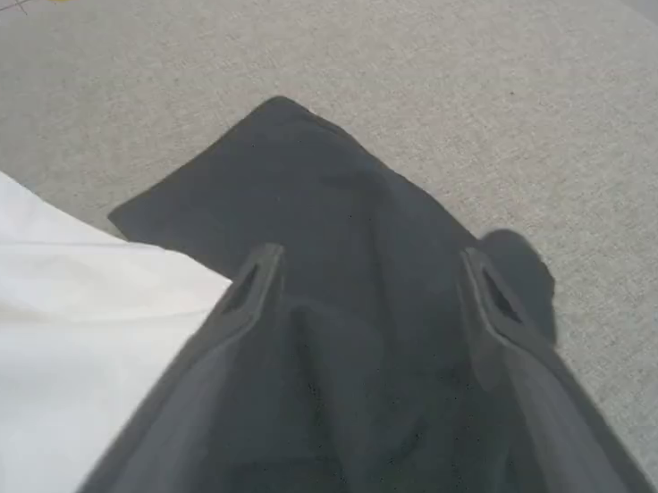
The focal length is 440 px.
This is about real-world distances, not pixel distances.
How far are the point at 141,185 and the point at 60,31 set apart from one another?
0.187m

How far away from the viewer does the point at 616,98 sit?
208mm

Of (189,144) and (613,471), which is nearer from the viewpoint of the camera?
(613,471)

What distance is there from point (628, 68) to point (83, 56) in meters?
0.323

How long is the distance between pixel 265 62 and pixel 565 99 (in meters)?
0.163

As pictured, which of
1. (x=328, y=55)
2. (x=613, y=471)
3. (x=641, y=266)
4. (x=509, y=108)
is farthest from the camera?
(x=328, y=55)

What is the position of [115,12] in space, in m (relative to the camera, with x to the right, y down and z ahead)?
(-0.153, -0.168, 0.309)

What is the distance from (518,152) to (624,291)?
7.4 cm

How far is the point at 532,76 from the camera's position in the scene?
0.222 m

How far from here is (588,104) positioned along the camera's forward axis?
207 millimetres

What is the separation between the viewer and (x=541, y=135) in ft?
0.657

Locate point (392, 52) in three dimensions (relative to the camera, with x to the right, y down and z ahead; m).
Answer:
(0.037, -0.112, 0.245)

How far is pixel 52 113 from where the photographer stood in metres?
0.247

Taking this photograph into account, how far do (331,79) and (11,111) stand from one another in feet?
0.612

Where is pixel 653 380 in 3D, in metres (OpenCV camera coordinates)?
(0.108, 0.045, 0.143)

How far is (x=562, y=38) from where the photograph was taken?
23.6 centimetres

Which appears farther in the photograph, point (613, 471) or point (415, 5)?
point (415, 5)

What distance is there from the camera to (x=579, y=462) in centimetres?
6.1

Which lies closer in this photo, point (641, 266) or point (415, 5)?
point (641, 266)

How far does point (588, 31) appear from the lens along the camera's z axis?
0.238 meters

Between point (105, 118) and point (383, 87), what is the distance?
15.0cm

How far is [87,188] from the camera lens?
211 mm

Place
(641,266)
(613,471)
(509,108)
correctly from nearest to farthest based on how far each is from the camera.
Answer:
1. (613,471)
2. (641,266)
3. (509,108)
